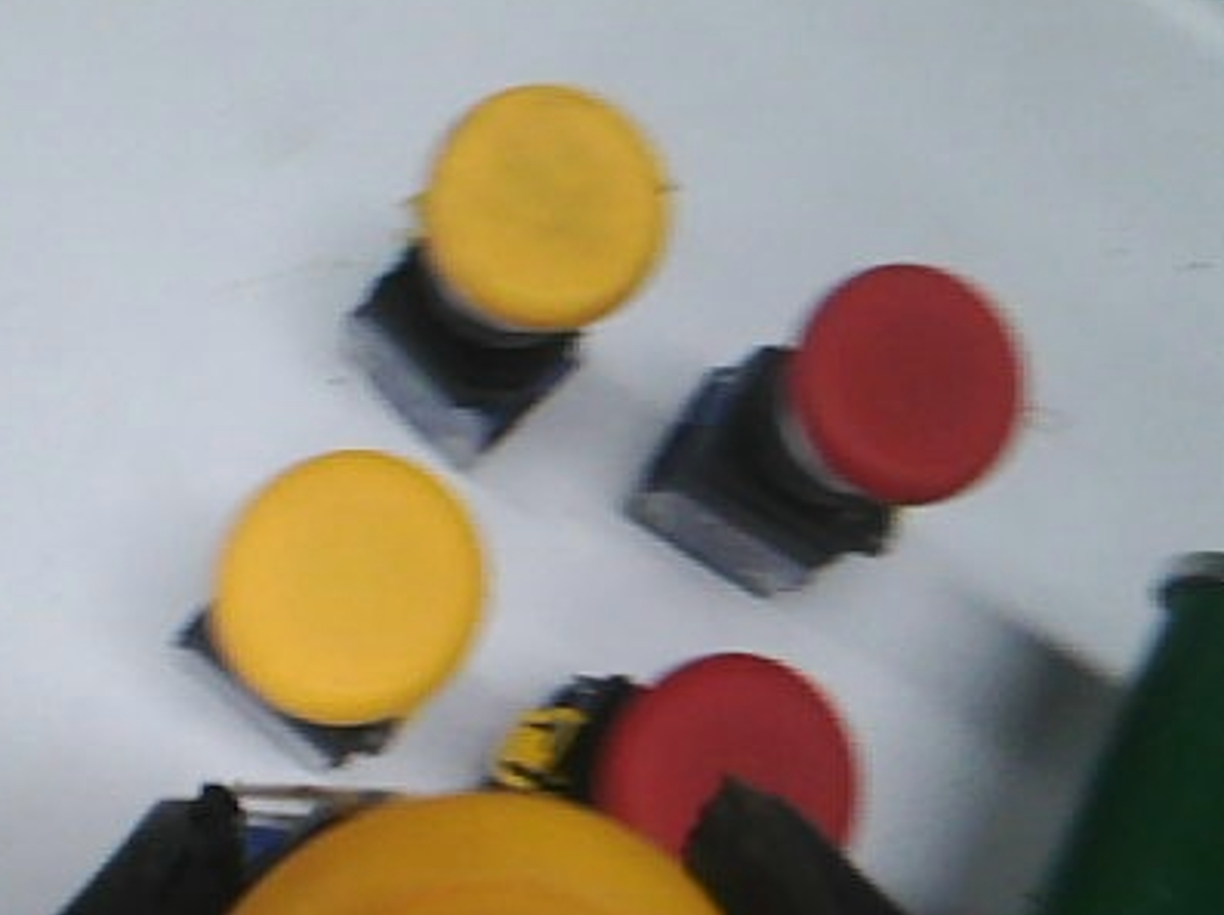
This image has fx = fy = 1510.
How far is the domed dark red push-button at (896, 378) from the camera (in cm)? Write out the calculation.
Physical size: about 3.5 cm
Edge pixels: (806, 333), (1010, 435)
Size in the image = sqrt((1010 - 806)^2 + (435 - 333)^2) = 228 px
Depth = focal length * physical size / size in the image = 1510 * 3.5 / 228 = 23.2 cm
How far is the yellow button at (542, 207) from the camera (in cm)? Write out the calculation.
Physical size: about 3.7 cm
Edge pixels: (420, 207), (664, 207)
Size in the image = 664 - 420 = 244 px
Depth = focal length * physical size / size in the image = 1510 * 3.7 / 244 = 22.9 cm
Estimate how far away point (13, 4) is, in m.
0.291
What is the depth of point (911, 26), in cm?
33.1
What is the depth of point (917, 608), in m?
0.304
